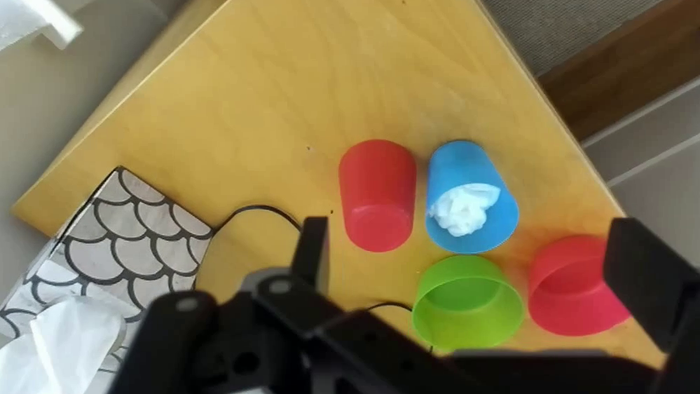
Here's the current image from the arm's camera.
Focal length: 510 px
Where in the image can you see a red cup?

(378, 181)

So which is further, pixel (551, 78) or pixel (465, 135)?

pixel (551, 78)

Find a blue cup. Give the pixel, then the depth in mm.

(459, 160), 429 mm

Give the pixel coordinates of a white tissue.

(66, 350)

